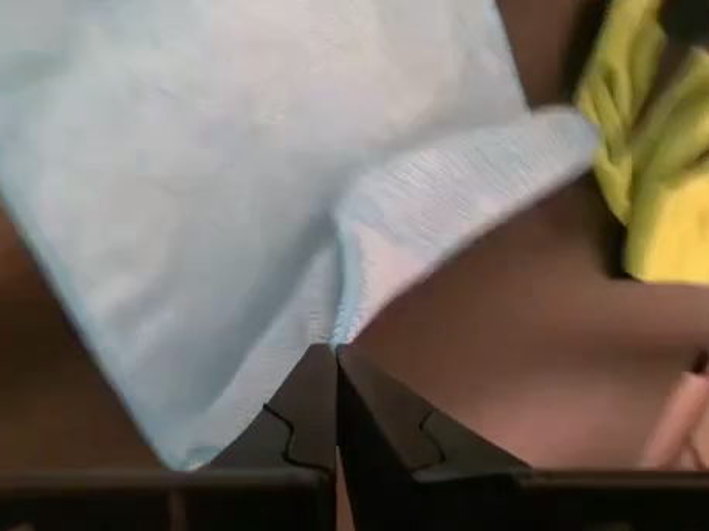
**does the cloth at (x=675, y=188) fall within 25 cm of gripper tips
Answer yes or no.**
no

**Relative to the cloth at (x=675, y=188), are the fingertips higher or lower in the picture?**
In the picture, the fingertips appear lower than the cloth at (x=675, y=188).

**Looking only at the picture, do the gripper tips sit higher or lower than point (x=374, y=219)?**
In the picture, the gripper tips appear lower than point (x=374, y=219).

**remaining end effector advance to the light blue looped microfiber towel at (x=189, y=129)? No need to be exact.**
The forward offset of the light blue looped microfiber towel at (x=189, y=129) from the gripper's fingertips along the tool axis is 5 in.

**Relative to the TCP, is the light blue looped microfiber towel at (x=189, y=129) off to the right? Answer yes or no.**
no

